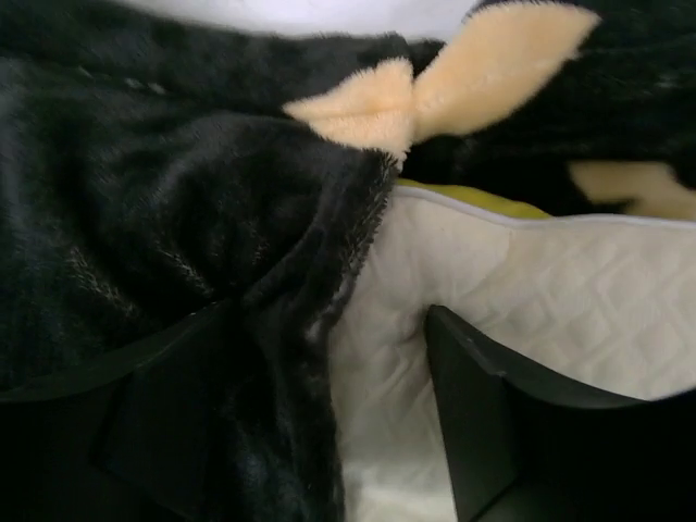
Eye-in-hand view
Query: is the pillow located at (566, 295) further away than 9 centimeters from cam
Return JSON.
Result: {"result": true}
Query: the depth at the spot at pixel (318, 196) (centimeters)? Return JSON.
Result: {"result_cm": 13.7}
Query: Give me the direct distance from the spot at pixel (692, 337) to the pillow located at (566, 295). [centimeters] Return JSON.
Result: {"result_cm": 4.1}
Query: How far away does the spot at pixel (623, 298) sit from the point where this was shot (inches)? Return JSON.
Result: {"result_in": 5.4}
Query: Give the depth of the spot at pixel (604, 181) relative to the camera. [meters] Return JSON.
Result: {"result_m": 0.173}
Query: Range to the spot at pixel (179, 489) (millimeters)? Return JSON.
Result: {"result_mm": 104}
